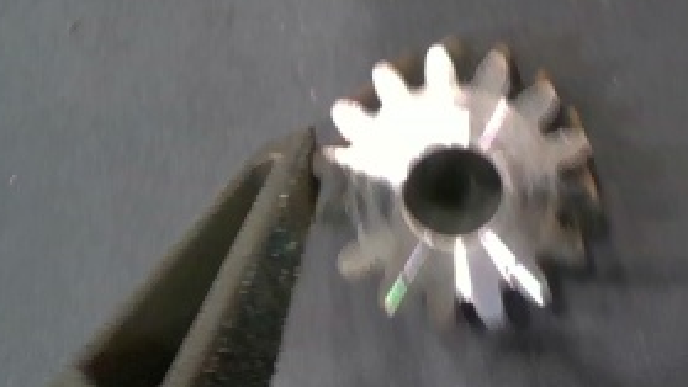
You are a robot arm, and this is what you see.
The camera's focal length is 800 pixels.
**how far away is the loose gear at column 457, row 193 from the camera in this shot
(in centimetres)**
Approx. 12.1 centimetres.

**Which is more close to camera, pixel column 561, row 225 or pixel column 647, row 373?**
Pixel column 561, row 225.

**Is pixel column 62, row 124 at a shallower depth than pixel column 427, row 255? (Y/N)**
N.

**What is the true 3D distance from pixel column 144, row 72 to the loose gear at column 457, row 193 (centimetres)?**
Approx. 6.3 centimetres.

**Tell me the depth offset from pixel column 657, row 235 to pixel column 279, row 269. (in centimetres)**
Approx. -2.7 centimetres.

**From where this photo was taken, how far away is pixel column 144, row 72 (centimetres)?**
Approx. 15.0 centimetres.

